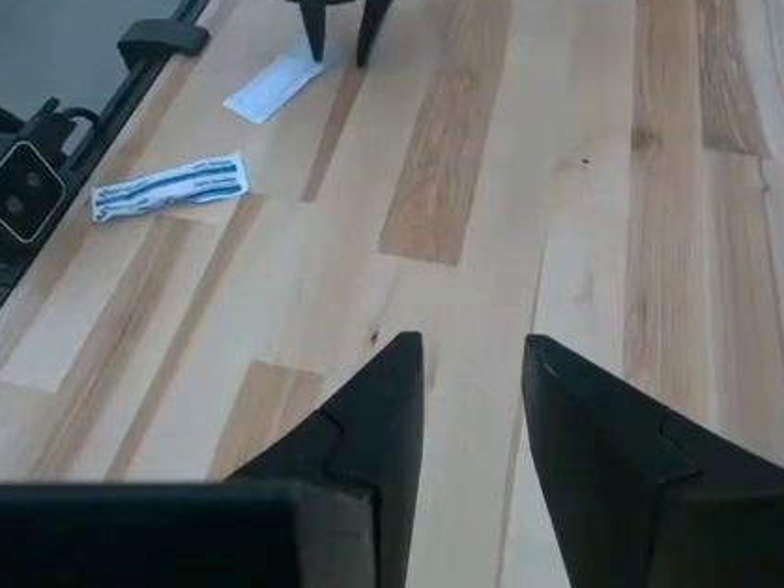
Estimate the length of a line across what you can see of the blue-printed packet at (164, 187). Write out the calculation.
True span ≈ 8.5 cm
Edge pixels: (93, 200), (244, 173)
Span in pixels = √((244 - 93)² + (200 - 173)²) = 153 px
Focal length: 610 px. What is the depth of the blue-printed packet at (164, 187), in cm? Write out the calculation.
Distance from the camera = focal length · true span / span in pixels = 610 · 8.5 / 153 = 33.9 cm
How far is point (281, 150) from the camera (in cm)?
36.4
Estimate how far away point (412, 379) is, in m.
0.09
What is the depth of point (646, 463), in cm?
6.3
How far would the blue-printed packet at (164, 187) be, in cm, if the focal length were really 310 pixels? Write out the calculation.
Distance from the camera = focal length · true span / span in pixels = 310 · 8.5 / 153 = 17.2 cm
